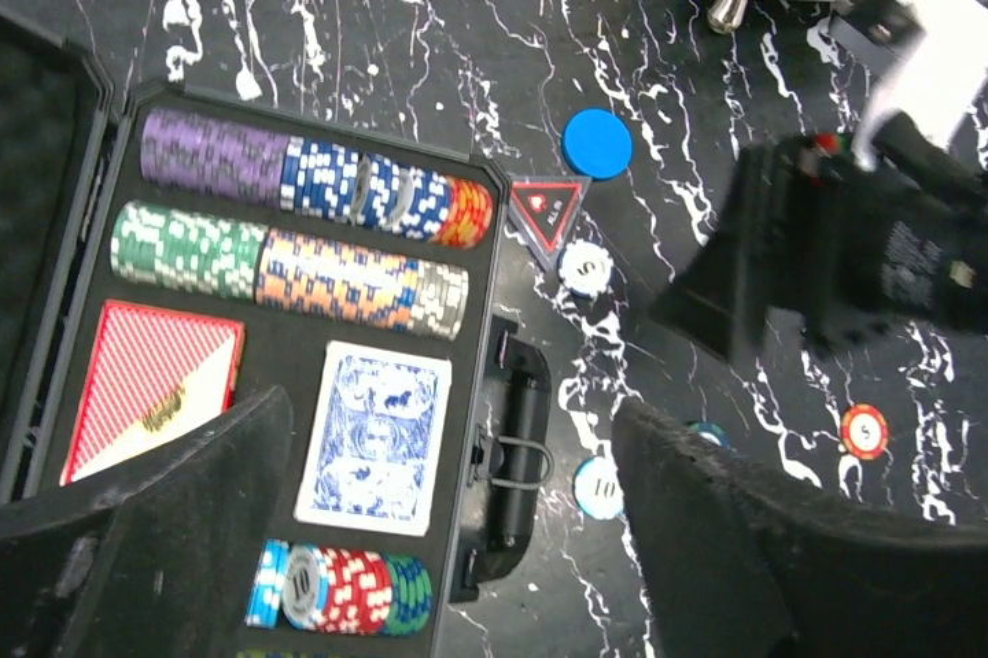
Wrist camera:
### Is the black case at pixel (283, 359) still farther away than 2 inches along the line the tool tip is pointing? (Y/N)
Y.

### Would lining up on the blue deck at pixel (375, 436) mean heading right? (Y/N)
N.

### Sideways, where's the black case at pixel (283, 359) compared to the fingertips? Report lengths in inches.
Left: 3.4 inches.

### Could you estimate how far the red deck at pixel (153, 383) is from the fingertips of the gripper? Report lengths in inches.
7.6 inches.

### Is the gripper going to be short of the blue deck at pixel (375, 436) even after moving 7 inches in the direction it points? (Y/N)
N.

